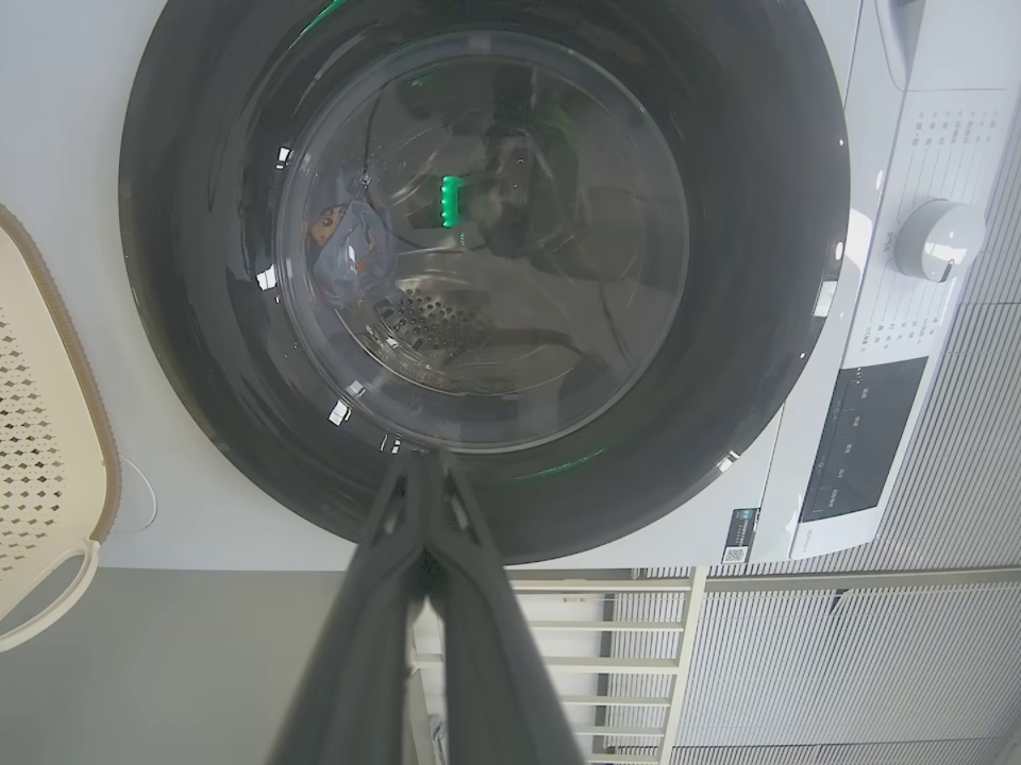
- Going by the photo, to move the knob to where the washing machine at column 503, row 232 is, would you go right or left?
- Left.
- Is the knob narrow enough to fit between fingers with a 1 inch opening?
- No.
